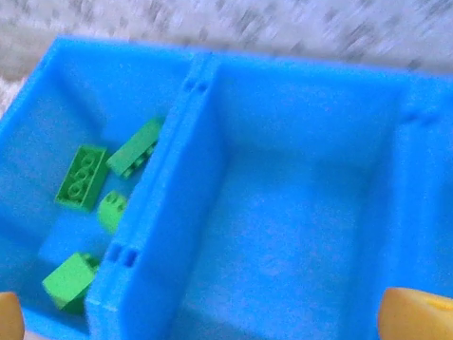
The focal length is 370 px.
**If you compare how far the small green plastic brick at [84, 179] and the studded green brick at [67, 282] are from the gripper's fingertips, which one is farther?**
The small green plastic brick

**Going by the photo, to move the blue bin at [304, 187] to where the studded green brick at [67, 282] is, would you go right or left?**
Left

**On screen, relative to the blue bin at [304, 187], is the studded green brick at [67, 282] up or down?**
Down

**would the gripper's fingertips end up beyond the blue bin at [304, 187] after going 10 cm forward?**
Nope

